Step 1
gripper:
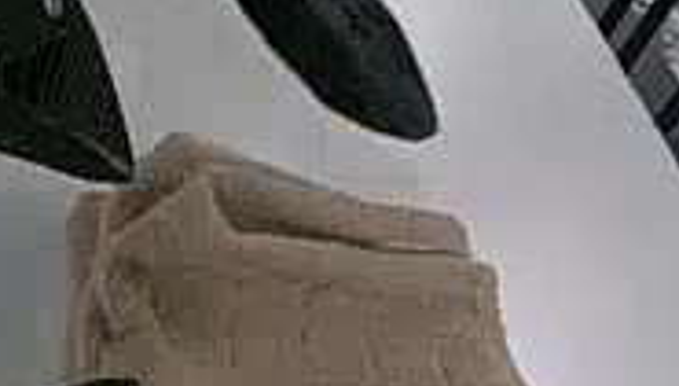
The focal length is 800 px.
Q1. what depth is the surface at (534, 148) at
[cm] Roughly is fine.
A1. 56

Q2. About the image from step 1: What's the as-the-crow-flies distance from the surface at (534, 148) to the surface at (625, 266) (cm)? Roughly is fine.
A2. 11

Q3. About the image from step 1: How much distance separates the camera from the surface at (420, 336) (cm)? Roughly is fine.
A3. 34

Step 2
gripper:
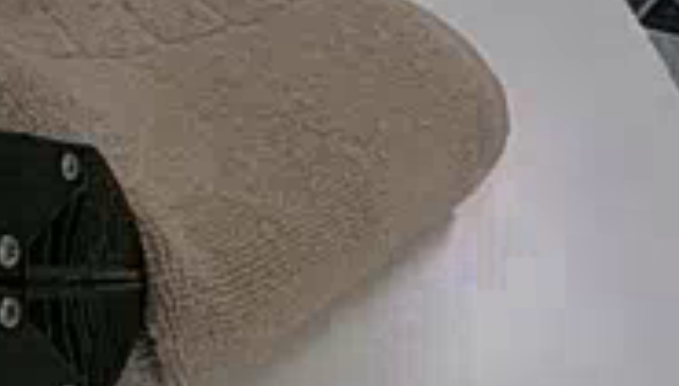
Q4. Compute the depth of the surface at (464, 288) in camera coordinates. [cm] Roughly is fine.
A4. 30

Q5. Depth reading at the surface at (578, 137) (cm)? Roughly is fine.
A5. 39

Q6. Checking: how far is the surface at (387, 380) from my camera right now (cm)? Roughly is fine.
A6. 26

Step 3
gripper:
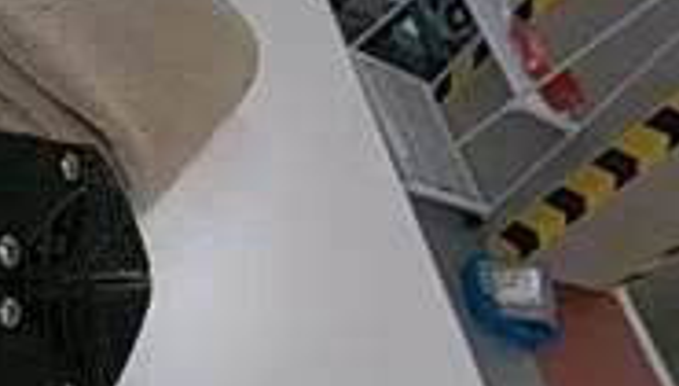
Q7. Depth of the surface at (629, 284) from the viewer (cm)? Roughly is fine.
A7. 328

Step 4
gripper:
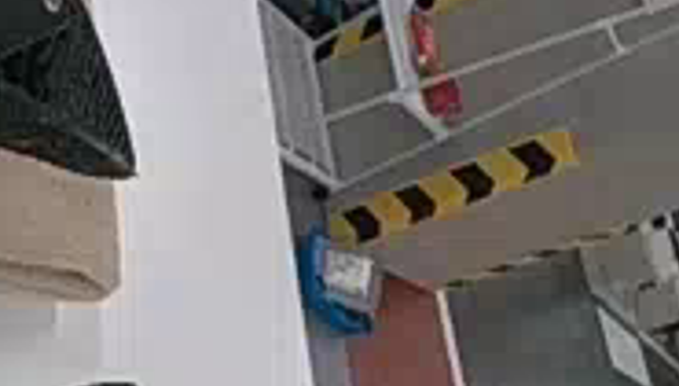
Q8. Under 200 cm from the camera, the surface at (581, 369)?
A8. No.

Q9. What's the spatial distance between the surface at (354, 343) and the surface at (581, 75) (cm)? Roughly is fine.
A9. 106

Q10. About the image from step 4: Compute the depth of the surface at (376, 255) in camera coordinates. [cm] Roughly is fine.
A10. 269

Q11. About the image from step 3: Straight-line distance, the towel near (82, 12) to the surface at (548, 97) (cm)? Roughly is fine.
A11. 195

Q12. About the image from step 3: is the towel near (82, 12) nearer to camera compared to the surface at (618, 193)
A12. Yes.

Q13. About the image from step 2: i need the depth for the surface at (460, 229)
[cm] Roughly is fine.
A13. 33

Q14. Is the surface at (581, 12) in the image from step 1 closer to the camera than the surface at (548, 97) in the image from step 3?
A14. Yes.

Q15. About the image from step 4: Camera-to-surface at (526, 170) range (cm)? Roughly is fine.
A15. 229

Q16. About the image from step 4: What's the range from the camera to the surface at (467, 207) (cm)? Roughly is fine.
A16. 239

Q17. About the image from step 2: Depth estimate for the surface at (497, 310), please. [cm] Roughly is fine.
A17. 30

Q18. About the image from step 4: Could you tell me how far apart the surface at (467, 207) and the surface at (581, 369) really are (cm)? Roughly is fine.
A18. 348

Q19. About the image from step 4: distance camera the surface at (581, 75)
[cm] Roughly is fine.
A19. 226

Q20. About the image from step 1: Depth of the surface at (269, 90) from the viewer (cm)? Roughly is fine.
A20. 50

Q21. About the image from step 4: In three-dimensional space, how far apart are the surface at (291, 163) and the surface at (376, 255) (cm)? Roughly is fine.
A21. 52

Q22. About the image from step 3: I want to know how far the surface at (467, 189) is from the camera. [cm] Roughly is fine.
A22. 254

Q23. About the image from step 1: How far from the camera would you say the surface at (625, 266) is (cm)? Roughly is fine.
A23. 49

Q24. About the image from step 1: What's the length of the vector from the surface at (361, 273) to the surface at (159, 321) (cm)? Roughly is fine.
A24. 9

